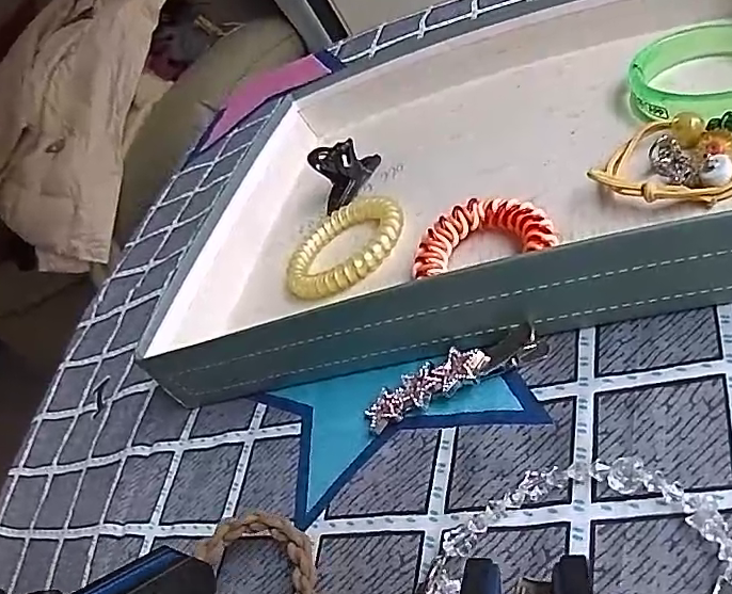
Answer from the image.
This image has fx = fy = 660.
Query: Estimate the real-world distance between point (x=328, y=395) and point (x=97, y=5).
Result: about 131.0 centimetres
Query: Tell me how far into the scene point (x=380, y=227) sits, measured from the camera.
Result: about 27.2 centimetres
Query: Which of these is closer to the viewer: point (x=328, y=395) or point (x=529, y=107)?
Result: point (x=328, y=395)
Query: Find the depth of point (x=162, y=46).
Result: about 117.6 centimetres
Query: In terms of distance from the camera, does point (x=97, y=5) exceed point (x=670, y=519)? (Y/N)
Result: Y
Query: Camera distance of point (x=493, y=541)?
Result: about 16.1 centimetres
